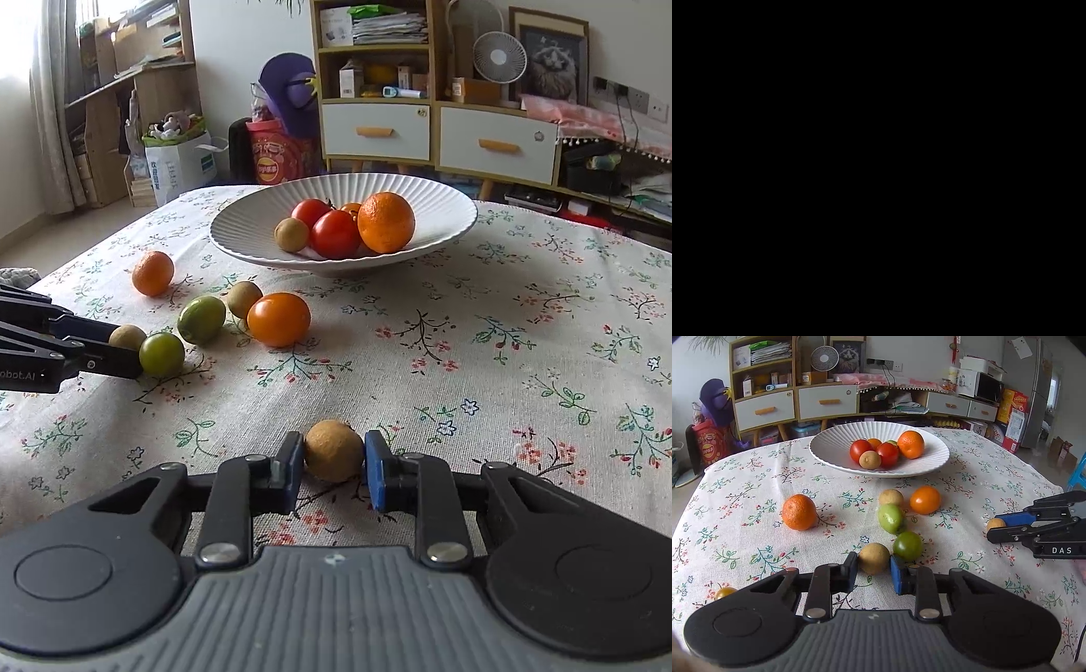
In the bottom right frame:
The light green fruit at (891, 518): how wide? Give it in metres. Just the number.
0.028
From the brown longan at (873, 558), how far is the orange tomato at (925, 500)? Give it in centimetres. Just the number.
9.3
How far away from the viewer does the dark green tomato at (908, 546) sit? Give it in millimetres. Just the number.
158
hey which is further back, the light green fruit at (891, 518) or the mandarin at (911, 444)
mandarin
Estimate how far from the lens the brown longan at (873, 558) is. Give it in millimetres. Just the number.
149
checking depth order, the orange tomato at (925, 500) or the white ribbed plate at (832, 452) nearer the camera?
orange tomato
